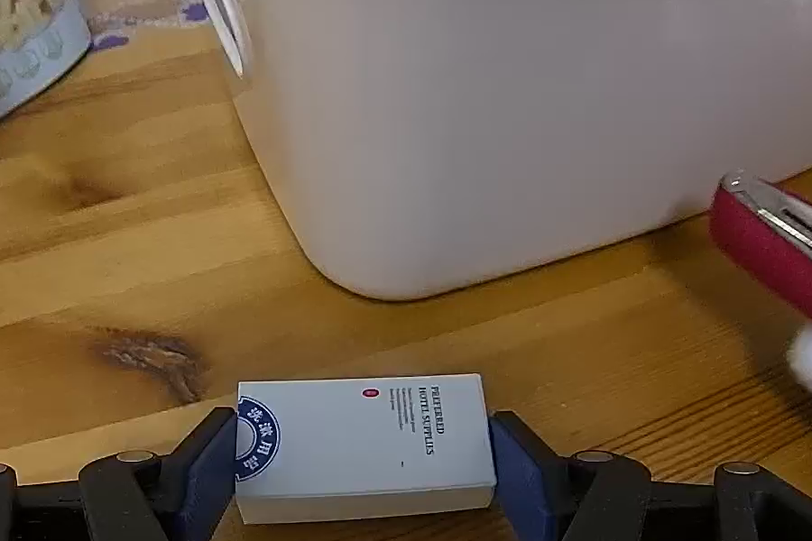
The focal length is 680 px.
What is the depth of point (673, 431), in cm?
17.6
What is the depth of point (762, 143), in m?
0.197
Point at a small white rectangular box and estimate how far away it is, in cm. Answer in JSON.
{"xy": [346, 448], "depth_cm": 14.5}
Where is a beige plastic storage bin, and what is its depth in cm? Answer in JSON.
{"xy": [460, 98], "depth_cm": 13.9}
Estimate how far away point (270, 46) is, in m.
0.145
